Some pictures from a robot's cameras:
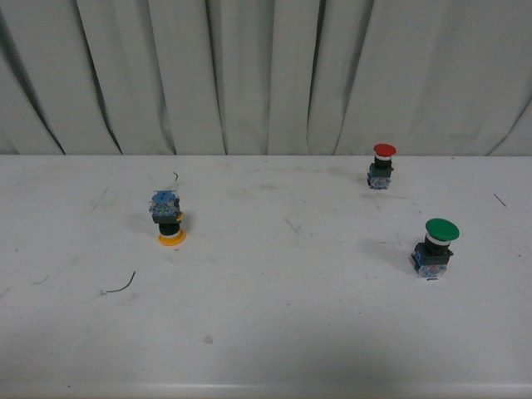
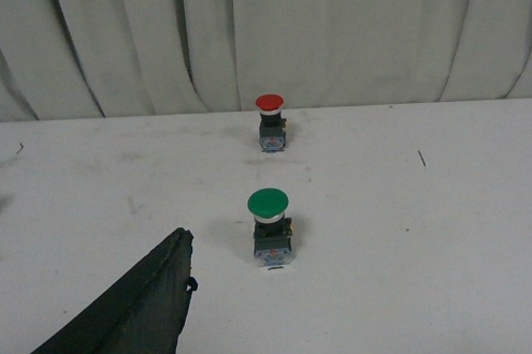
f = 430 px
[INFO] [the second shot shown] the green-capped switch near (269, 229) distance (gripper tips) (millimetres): 318
